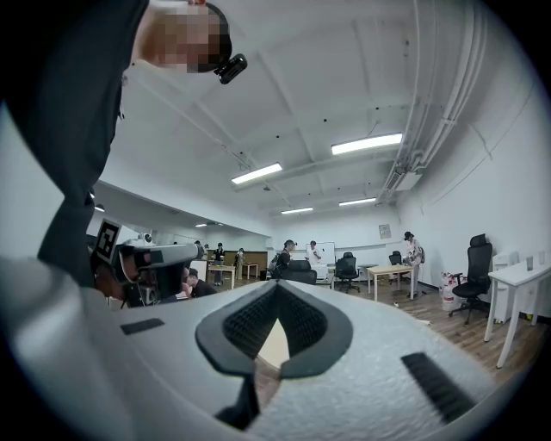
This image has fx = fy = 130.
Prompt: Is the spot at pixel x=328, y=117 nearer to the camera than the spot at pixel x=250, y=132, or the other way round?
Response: The spot at pixel x=328, y=117

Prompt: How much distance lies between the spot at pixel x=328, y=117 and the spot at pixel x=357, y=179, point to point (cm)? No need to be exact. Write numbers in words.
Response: Two hundred forty-eight centimetres

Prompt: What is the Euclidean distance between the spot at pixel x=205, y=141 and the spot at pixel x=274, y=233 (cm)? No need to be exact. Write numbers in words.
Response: Five hundred six centimetres

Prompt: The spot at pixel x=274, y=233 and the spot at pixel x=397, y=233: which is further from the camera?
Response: The spot at pixel x=274, y=233

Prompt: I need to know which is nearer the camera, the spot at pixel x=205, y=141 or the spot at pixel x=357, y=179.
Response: The spot at pixel x=205, y=141

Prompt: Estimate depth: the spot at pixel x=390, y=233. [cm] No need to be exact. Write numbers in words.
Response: Four hundred twenty-six centimetres

